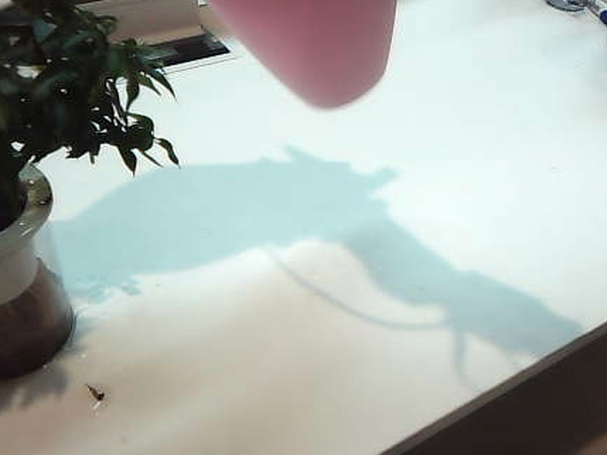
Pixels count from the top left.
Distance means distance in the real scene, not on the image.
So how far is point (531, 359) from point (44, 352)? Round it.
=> 40cm
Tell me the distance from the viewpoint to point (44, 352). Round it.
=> 49cm
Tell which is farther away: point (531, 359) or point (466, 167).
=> Point (466, 167)
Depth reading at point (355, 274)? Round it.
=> 60cm
